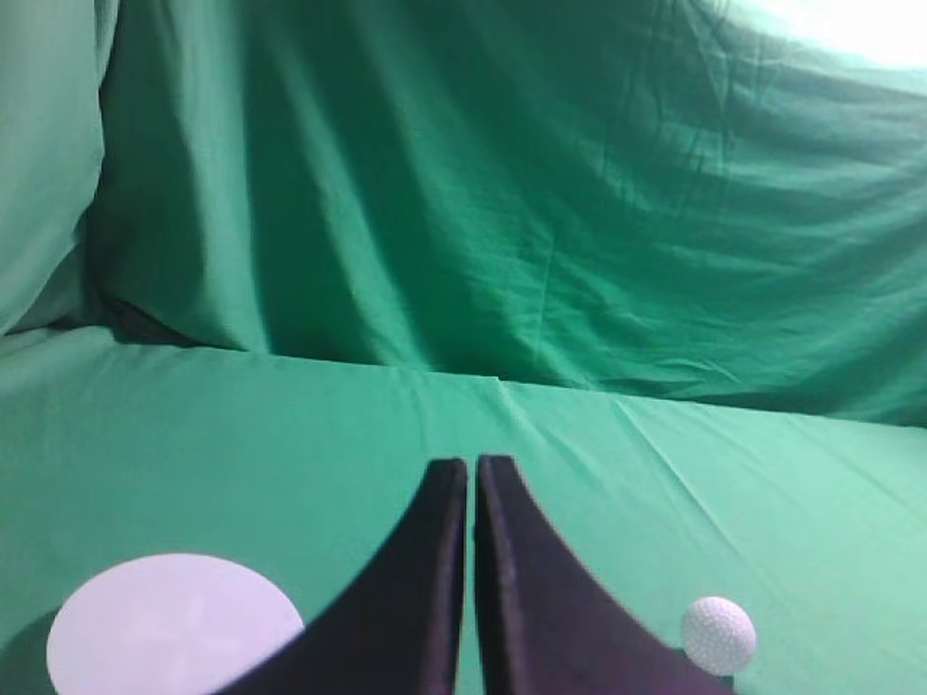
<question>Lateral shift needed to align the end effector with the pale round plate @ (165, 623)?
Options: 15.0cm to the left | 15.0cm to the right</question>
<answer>15.0cm to the left</answer>
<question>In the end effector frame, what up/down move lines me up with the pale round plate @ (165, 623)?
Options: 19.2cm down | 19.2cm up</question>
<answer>19.2cm down</answer>
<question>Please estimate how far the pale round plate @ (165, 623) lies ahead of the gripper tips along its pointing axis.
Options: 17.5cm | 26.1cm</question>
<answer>17.5cm</answer>
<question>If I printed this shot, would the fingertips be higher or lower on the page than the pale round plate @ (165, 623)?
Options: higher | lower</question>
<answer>higher</answer>
